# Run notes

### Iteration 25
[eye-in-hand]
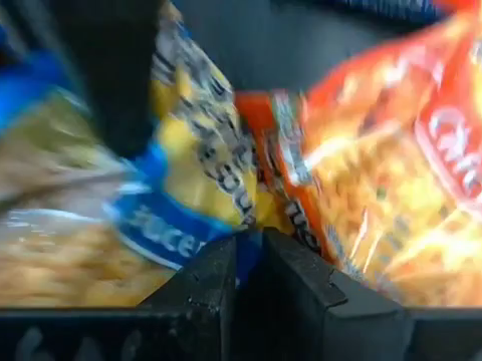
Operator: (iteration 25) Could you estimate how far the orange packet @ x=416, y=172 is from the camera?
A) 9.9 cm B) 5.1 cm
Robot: A
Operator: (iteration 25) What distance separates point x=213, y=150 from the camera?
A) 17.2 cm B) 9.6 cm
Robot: B

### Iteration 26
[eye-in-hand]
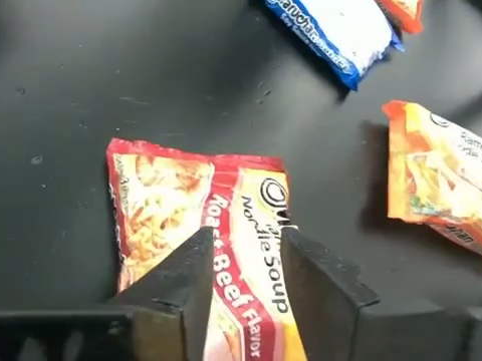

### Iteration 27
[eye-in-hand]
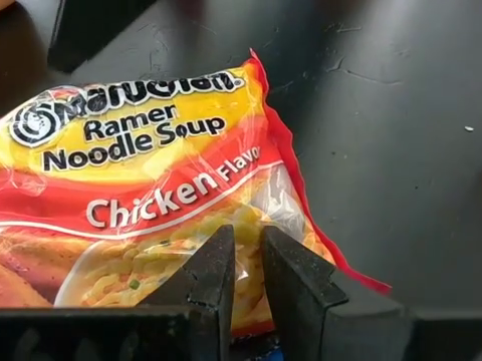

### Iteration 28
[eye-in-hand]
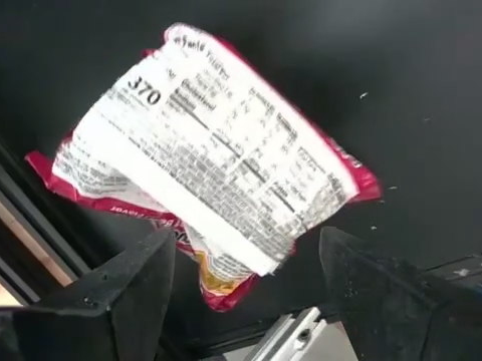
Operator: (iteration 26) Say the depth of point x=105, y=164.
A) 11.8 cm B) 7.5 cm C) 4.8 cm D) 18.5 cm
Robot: D

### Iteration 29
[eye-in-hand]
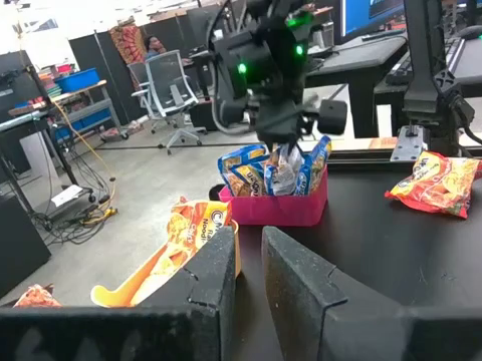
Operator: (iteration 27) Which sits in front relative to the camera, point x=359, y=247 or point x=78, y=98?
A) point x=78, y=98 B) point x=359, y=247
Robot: A
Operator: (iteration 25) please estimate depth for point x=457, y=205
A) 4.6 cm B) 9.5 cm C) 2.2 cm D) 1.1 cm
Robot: B
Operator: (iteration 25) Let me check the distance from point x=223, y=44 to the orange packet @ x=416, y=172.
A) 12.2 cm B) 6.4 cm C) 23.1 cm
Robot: A
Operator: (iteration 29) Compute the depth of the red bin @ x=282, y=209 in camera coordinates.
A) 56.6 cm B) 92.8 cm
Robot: A
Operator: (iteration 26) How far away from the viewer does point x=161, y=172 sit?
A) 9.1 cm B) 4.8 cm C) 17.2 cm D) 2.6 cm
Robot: C
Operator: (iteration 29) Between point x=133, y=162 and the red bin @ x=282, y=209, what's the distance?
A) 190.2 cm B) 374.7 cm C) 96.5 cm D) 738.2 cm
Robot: B
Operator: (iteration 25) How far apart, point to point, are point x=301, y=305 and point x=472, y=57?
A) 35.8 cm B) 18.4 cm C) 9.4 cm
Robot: C
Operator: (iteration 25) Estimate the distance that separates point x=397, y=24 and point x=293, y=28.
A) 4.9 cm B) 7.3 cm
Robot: A
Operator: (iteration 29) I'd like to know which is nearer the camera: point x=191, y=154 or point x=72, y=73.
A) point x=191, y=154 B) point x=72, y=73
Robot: A
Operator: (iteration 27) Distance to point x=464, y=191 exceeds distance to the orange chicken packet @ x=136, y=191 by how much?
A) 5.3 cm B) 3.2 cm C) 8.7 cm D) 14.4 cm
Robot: A
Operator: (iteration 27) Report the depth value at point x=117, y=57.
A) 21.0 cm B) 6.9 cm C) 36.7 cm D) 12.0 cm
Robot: A
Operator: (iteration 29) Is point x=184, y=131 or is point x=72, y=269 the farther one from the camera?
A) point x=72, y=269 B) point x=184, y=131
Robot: B
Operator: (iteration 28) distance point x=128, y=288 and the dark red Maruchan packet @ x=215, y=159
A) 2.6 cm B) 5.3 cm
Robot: B
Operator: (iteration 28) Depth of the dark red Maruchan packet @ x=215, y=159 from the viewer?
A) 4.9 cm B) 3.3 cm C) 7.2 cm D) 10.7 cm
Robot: D
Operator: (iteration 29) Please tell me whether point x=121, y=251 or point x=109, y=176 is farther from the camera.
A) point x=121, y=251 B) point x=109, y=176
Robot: B
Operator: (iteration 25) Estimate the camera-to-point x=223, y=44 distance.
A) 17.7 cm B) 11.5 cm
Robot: A
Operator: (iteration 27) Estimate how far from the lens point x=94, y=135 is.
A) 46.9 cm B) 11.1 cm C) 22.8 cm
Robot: B
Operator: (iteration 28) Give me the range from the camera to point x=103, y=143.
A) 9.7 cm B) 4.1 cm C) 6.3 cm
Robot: A
